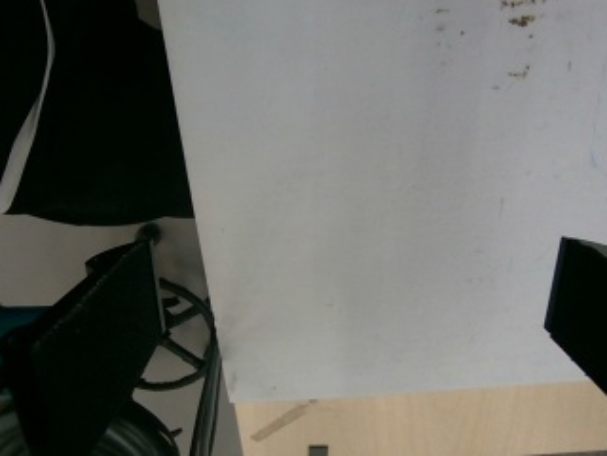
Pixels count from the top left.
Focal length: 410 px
- Find the depth of the spot at <368, 263>. Round it. Spell it out.
- Thirteen inches.
- So how far away from us is the spot at <128, 348> in this picture? Round it. Spell it out.
- Three inches.
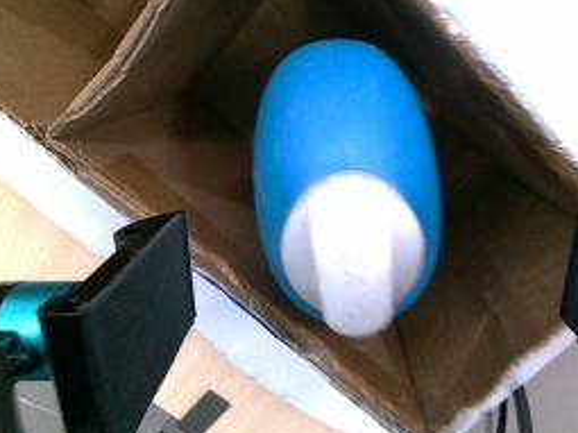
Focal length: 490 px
- Find the depth of the spot at <506, 19>. Round it. Spell it out.
- Eleven inches.
- So how far away from us is the spot at <248, 391> in this picture? Round it. Spell it out.
- Fourteen inches.
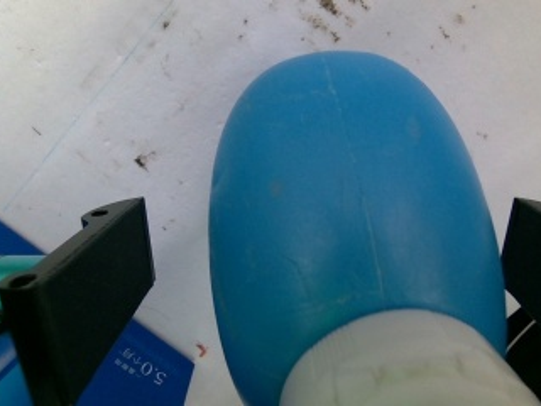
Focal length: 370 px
- Find the depth of the spot at <475, 61>. Round it. Spell it out.
- Eight inches.
- So how far away from us is the spot at <171, 48> in this picture? Round it. Spell it out.
- Eight inches.
